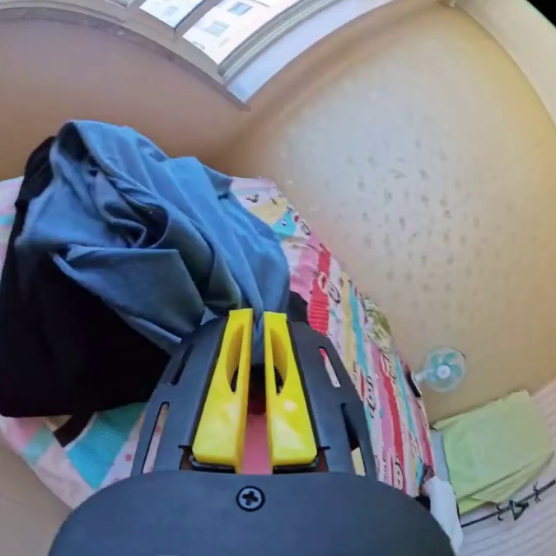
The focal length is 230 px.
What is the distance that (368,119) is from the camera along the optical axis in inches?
52.82

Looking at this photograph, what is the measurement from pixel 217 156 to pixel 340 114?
926 millimetres

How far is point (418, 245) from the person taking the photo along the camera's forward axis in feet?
5.019

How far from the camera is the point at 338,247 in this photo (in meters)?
1.665

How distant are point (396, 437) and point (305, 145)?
70.50 inches

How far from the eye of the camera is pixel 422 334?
171.2cm

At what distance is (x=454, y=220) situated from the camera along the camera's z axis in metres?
1.405

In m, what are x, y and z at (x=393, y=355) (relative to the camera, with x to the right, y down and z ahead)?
(0.857, 0.536, 1.534)

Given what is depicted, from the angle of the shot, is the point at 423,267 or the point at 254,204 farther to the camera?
the point at 423,267

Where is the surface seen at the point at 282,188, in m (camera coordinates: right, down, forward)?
(0.041, -0.639, 1.617)

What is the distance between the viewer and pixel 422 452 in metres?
0.962

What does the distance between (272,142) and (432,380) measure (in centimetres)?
215.9

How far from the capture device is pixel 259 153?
1573 mm

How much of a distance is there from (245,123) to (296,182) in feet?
1.885

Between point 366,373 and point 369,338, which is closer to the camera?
point 366,373

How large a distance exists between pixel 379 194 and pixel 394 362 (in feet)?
3.762

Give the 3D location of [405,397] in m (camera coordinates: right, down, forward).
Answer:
(0.838, 0.725, 1.240)

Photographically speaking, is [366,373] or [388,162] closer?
[366,373]

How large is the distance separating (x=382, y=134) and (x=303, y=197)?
710mm

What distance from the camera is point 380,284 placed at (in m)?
1.680

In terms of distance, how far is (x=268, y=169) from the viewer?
1.596 metres
